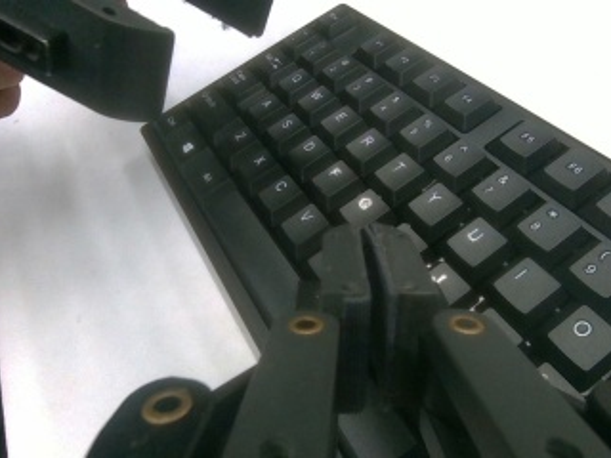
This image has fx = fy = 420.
Depth comparison between point (380, 155) and point (524, 298): which is farther? Reply in plain English.
I think point (380, 155).
Is the gap between the camera and point (8, 193) smaller than 100 millimetres?
Nope.
If I'm looking through this camera, how far away is point (445, 336)? Reply in plain English.
Roughly 61 millimetres from the viewpoint.
How far is point (455, 245) from where the picture was taken? Reply in plain English.
Somewhere near 126 millimetres.
Checking: how far is point (359, 21) from point (445, 336)? Reply in plain English.
About 194 millimetres, straight-line.
For the log: distance between point (380, 155) and point (8, 193)? Reply in plain English.
roughly 204 millimetres
How far from the camera would you say point (359, 21) is? Reply in plain English.
The camera is 211 millimetres from point (359, 21).
Can you tell how far point (71, 264) is from the camera? Reply in plain English.
Roughly 191 millimetres.
